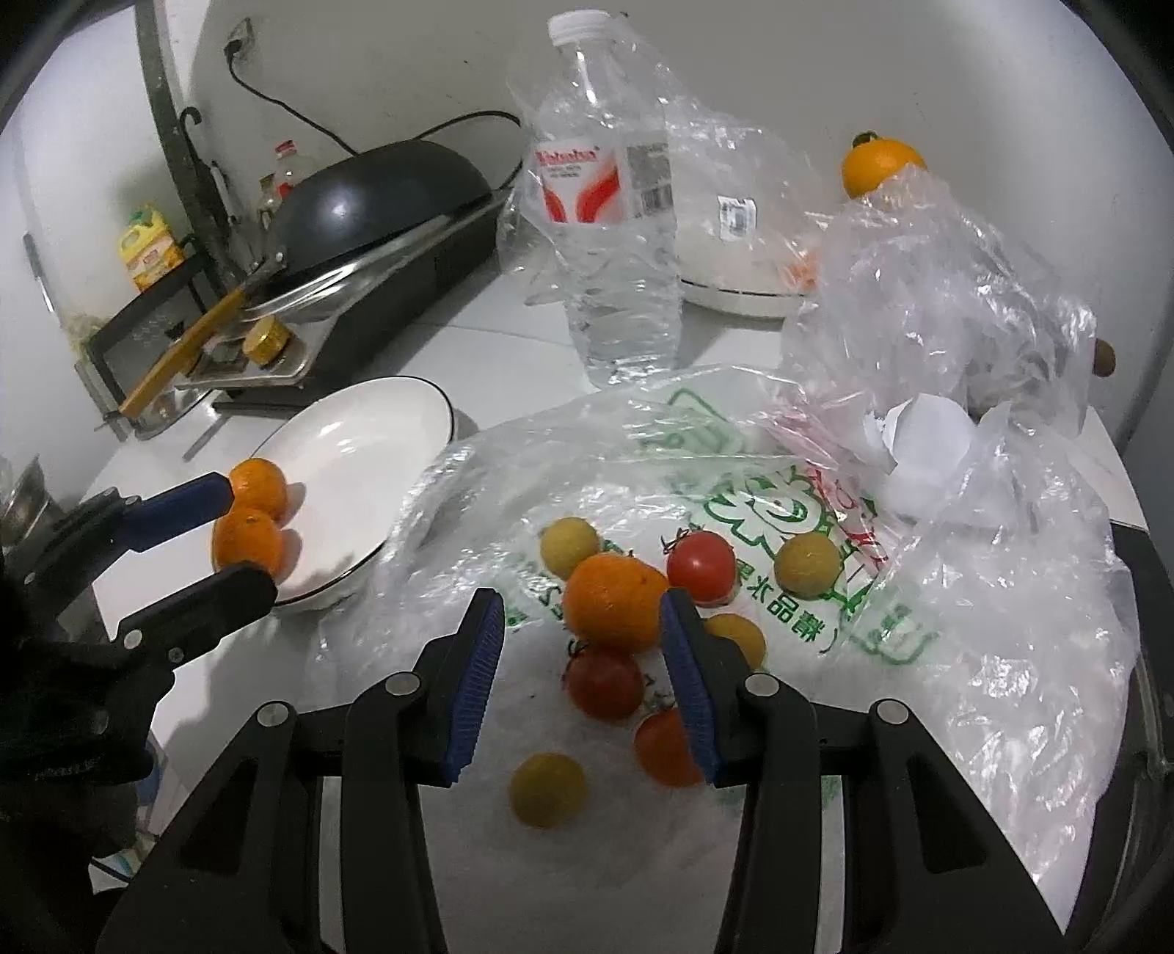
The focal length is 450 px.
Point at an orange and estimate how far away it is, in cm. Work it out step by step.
Pixel: (613, 594)
Opposite edges: (603, 644), (625, 555)
Span in the image = √((625 - 603)² + (644 - 555)²) = 92 px
Real span ≈ 3.1 cm
Depth = focal length · real span / span in the image = 450 · 3.1 / 92 = 15.2 cm
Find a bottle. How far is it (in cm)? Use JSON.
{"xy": [601, 150], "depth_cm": 16.8}
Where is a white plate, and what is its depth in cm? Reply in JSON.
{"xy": [360, 445], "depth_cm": 28.1}
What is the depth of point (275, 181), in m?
0.48
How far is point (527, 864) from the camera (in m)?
0.11
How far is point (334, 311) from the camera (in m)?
0.29
